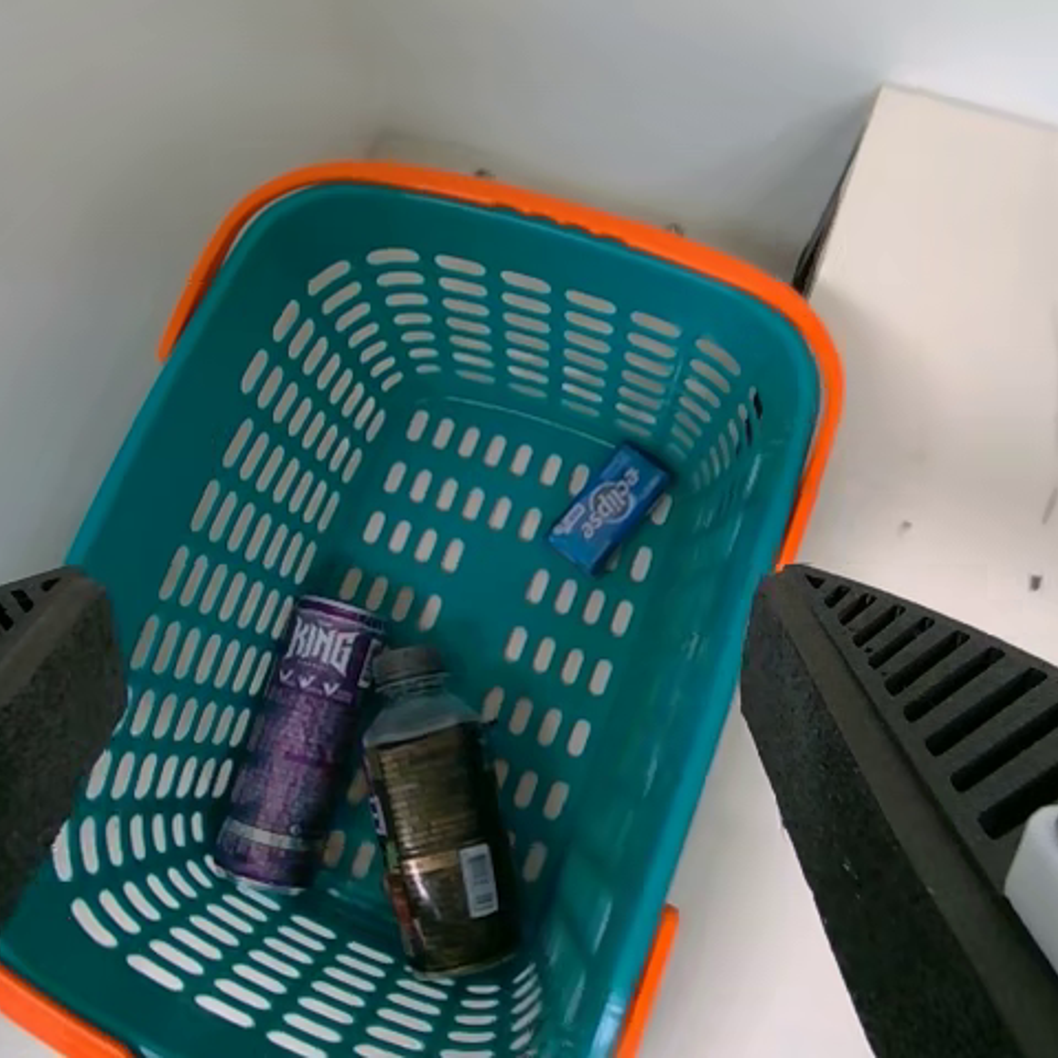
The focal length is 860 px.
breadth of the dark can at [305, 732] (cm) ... 5.4
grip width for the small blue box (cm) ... 3.8
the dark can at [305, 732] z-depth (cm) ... 46.3
